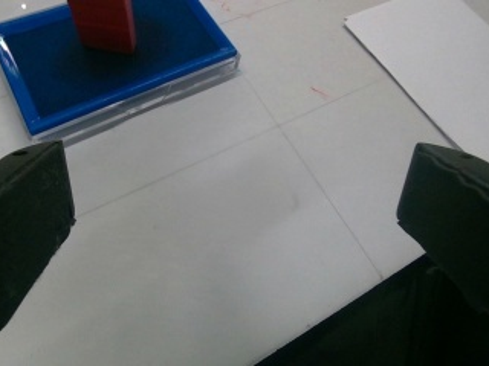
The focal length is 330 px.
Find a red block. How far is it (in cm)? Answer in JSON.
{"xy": [103, 17], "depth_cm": 18.4}
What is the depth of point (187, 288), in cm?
16.8
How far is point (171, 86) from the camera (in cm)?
20.6
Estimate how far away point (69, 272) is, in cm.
16.6
